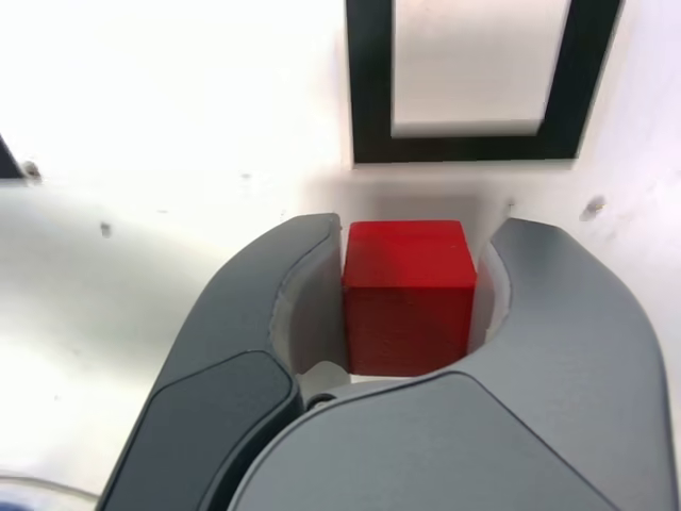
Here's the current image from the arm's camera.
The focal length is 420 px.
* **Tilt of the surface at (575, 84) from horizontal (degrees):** 0
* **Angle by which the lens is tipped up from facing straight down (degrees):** 38
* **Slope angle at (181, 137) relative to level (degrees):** 0
